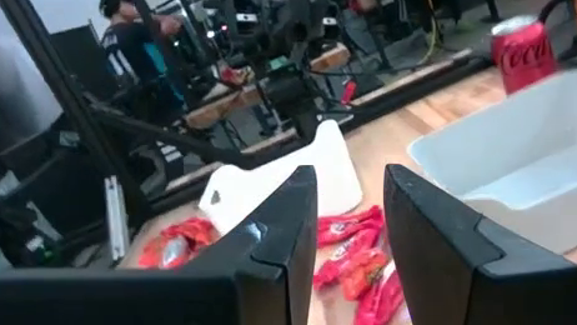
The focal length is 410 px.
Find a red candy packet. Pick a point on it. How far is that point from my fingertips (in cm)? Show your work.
Where the fingertips would meet: pixel (361, 186), depth ≈ 10.9 cm
Red candy packet: pixel (380, 303), depth ≈ 32.6 cm
Forward = object depth - fingertip depth = 32.6 - 10.9 = 21.7 cm
Right of the fingertips ≈ 3.6 cm
Down from the fingertips ≈ 13.1 cm
Total distance = √(forward² + right² + down²) = √(21.7² + 3.6² + 13.1²) = 25.6 cm
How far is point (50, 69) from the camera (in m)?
0.68
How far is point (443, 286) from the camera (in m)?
0.07
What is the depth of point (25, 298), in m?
0.03
